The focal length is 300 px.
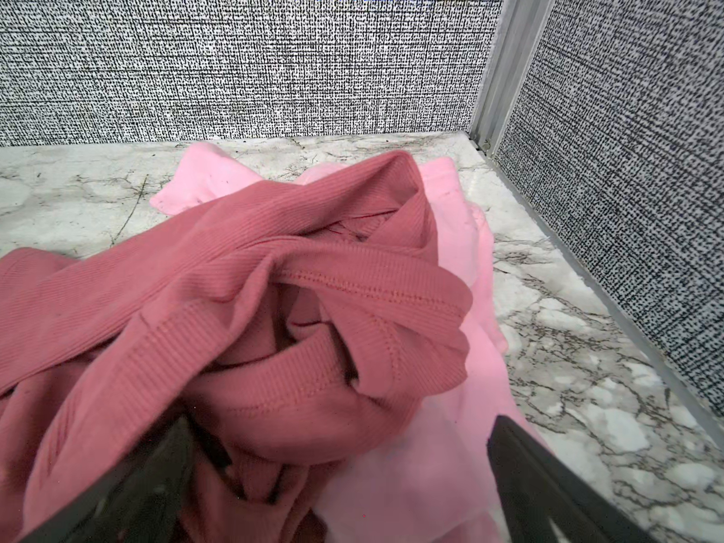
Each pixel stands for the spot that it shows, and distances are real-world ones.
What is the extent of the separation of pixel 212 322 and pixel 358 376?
2.19 inches

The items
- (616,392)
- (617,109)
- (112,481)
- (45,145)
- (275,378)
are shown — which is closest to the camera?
(112,481)

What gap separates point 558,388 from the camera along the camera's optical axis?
195 millimetres

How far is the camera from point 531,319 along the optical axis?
8.91 inches

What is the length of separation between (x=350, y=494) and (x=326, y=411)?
0.111 ft

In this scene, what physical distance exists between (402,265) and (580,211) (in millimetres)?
310

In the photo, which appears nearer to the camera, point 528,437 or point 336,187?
point 528,437

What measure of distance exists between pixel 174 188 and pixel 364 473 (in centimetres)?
21.5

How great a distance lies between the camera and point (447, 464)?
0.405 feet

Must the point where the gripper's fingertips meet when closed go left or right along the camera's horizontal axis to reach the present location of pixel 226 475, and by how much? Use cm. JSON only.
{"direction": "left", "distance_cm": 4.2}

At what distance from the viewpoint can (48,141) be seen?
0.371 metres

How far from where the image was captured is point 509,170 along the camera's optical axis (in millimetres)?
436

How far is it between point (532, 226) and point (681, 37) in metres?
0.158

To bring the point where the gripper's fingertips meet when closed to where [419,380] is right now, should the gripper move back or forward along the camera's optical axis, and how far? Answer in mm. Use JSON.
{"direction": "forward", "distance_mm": 27}

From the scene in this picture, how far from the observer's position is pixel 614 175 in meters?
0.296

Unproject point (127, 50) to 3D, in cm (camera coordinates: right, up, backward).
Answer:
(-27.4, 24.3, -32.9)

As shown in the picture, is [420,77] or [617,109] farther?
[420,77]

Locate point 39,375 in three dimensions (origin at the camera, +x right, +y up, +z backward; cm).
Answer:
(-14.1, -4.3, -12.5)

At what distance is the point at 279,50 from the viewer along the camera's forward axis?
1.174ft

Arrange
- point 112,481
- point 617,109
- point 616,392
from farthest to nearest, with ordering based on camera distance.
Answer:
point 617,109, point 616,392, point 112,481

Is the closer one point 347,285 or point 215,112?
point 347,285

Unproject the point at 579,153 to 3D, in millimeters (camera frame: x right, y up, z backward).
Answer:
(226, 116, -329)

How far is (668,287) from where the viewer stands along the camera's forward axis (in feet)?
0.865

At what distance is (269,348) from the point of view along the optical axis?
0.342 ft

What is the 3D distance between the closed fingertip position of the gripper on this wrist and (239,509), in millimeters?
43

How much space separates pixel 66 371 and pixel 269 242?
0.366 feet

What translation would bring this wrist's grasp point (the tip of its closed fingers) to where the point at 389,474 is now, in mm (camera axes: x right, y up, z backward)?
(18, -25, -24)
